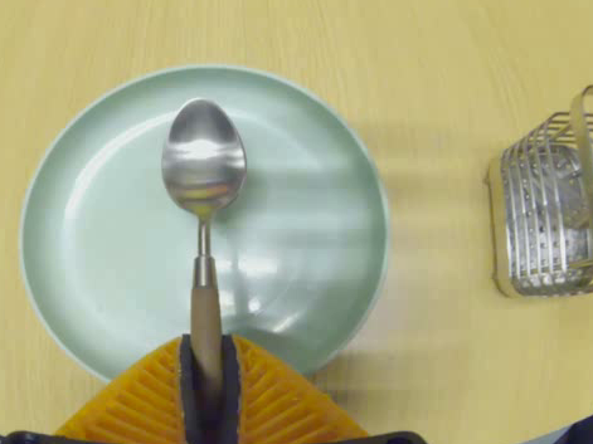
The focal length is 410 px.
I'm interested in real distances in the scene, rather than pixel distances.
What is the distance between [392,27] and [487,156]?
0.13 metres

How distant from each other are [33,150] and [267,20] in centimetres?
19.7

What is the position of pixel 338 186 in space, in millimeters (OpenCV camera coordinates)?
(23, -21, 221)

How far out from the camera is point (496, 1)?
27.1cm

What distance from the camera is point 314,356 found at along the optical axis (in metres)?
0.19

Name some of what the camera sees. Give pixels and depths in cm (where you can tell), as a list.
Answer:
- pale green plate (106, 234): 21.2 cm
- wooden table (358, 8): 26.1 cm
- spoon (203, 174): 17.0 cm
- wire cutlery holder (584, 203)

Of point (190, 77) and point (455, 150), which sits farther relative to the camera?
point (455, 150)

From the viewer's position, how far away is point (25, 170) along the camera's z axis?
22.5cm

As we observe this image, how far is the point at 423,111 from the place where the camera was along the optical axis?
0.24m

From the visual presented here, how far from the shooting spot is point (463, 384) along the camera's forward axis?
0.21m

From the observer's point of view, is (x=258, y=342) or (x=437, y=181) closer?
(x=258, y=342)

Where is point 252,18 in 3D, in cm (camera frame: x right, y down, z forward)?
(-2.6, -16.6, 25.5)

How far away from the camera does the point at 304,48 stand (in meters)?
0.25

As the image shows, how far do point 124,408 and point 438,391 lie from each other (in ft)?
0.60

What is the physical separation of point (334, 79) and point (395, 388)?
0.715 feet

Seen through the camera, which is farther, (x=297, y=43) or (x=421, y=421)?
(x=297, y=43)

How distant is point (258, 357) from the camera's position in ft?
0.43

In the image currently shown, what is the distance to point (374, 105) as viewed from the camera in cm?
24.3
